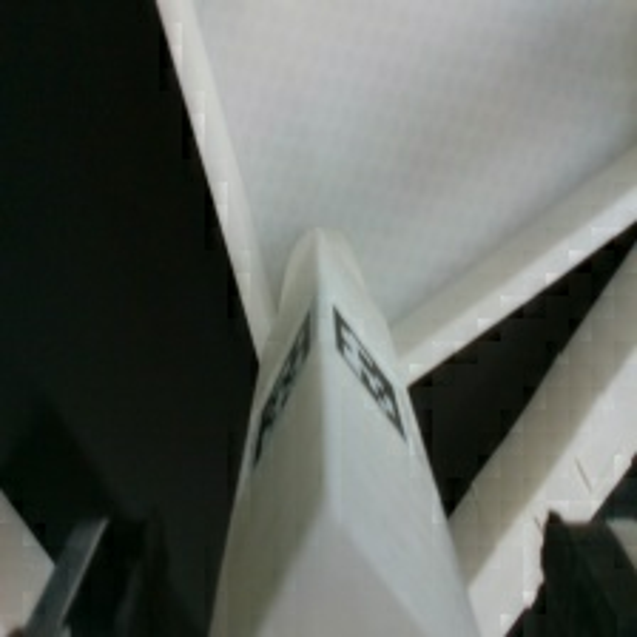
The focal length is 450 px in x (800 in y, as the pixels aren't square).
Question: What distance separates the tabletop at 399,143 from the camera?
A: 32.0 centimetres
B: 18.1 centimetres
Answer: B

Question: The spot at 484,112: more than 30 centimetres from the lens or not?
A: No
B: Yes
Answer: A

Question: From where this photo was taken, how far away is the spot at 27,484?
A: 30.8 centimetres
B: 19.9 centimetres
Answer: B

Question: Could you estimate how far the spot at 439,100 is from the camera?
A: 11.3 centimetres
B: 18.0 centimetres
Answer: B

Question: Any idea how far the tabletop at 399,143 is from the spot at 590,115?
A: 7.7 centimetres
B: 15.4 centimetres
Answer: A

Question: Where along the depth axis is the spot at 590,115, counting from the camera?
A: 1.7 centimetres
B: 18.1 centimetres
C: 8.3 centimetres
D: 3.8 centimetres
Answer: B

